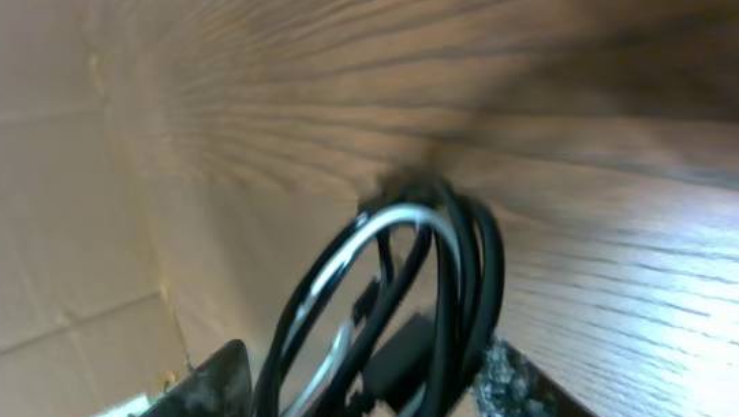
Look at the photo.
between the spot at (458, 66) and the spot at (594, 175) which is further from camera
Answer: the spot at (458, 66)
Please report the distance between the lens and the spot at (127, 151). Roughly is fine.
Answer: roughly 0.77 m
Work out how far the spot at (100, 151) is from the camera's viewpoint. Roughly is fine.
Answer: roughly 0.80 m
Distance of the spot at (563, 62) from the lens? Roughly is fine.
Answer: roughly 0.13 m
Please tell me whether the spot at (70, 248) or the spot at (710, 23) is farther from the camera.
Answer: the spot at (70, 248)
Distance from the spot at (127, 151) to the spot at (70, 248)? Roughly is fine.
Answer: roughly 0.22 m
